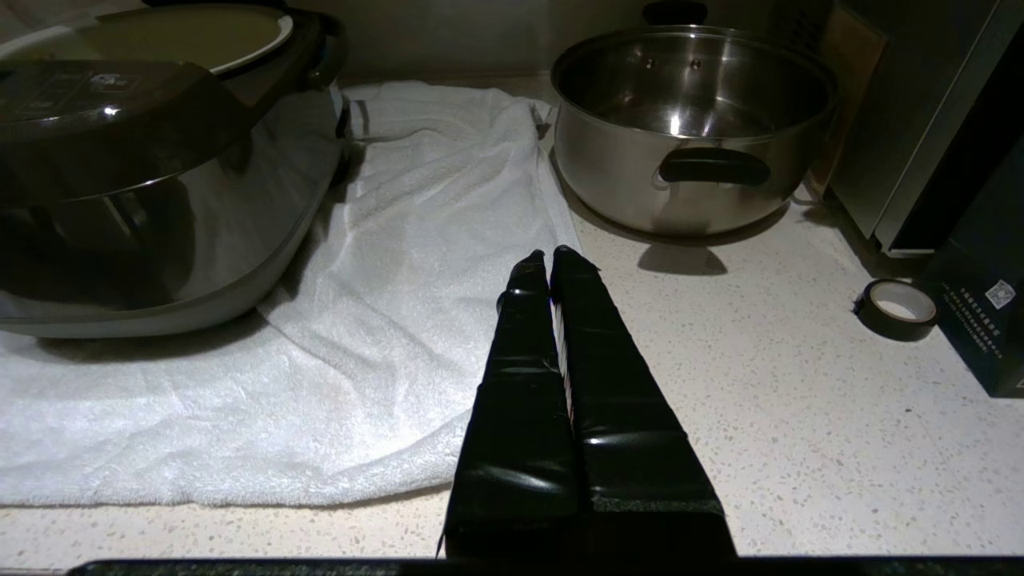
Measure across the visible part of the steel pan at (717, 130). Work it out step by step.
Real span: about 22.5 cm
Edge pixels: (555, 130), (821, 130)
Apparent span = 821 - 555 = 266 px
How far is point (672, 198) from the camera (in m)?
0.437
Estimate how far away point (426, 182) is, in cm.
54.5
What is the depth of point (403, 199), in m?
0.525
